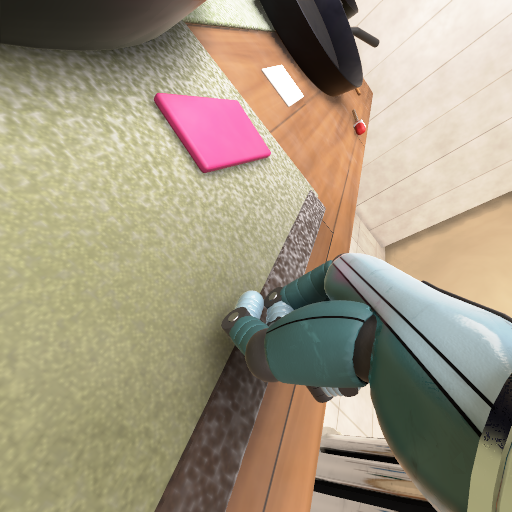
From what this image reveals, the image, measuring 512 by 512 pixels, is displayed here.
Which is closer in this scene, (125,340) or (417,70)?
(125,340)

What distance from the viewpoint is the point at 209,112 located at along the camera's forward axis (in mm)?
214

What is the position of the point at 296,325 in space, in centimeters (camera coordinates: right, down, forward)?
(1.3, 2.1, 8.5)

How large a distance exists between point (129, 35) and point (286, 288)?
0.583ft

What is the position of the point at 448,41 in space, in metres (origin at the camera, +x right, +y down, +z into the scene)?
(1.310, -1.460, 1.883)

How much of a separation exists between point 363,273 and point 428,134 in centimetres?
270.3

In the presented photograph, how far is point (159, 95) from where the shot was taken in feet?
0.595

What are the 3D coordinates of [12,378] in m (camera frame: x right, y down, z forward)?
(-0.075, 0.038, 0.086)

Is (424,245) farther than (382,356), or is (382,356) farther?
(424,245)

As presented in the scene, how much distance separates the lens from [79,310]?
106 mm

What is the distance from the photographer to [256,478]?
0.133 metres

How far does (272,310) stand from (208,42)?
12.18 inches

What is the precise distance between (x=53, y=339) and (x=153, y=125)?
13.8 centimetres

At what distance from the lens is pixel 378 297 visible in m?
0.080

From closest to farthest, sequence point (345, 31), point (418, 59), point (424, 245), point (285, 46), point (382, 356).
point (382, 356) < point (285, 46) < point (345, 31) < point (418, 59) < point (424, 245)

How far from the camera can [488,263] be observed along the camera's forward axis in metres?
1.971

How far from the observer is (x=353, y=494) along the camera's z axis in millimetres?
330

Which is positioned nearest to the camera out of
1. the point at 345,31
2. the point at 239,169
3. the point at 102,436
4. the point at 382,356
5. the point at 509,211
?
the point at 382,356

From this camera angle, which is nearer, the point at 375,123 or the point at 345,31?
the point at 345,31

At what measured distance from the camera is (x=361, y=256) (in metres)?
0.109

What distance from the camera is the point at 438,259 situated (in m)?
2.337

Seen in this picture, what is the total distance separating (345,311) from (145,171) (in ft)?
0.437

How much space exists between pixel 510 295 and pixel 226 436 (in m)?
2.228
